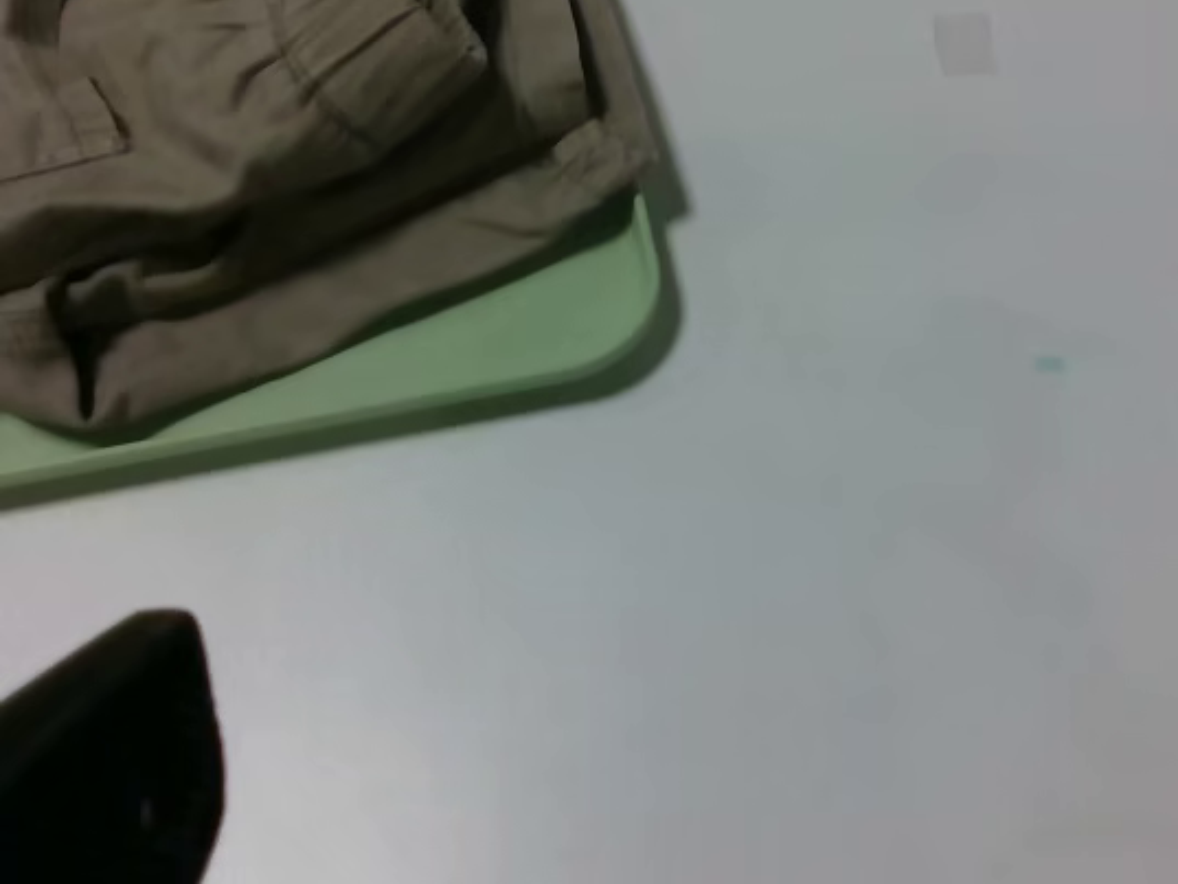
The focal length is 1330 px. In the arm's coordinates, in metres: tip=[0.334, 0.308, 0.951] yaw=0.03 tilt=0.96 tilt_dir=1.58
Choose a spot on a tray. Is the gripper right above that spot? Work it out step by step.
Tray: at (507, 347)
Where the gripper would land: below the image
Error right in the image ≈ -0.060 m
Error up in the image ≈ 0.182 m
Image right, in the arm's axes = (cos(yaw), sin(yaw)) = (cos(0.03), sin(0.03)) = (1.000, 0.030)
Image up, in the arm's axes = (-sin(yaw), cos(yaw)) = (-0.030, 1.000)
Move = error right × image right + error up × image up = -0.060 × (1.000, 0.030) + 0.182 × (-0.030, 1.000) = (-0.065, 0.180) m
Target = tip + move = (0.334, 0.308) + (-0.065, 0.180) = (0.269, 0.488) m
Length of the move = √((-0.065)² + 0.180²) = 0.191 m
Lined up (within 0.02 m)? 0.191 ≥ 0.02, so no
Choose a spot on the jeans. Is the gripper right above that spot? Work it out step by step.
Jeans: at (266, 119)
Where the gripper would land: below the image
Error right in the image ≈ -0.129 m
Error up in the image ≈ 0.233 m
Image right, in the arm's axes = (cos(yaw), sin(yaw)) = (cos(0.03), sin(0.03)) = (1.000, 0.030)
Image up, in the arm's axes = (-sin(yaw), cos(yaw)) = (-0.030, 1.000)
Move = error right × image right + error up × image up = -0.129 × (1.000, 0.030) + 0.233 × (-0.030, 1.000) = (-0.136, 0.229) m
Target = tip + move = (0.334, 0.308) + (-0.136, 0.229) = (0.198, 0.537) m
Length of the move = √((-0.136)² + 0.229²) = 0.266 m
Lined up (within 0.02 m)? 0.266 ≥ 0.02, so no
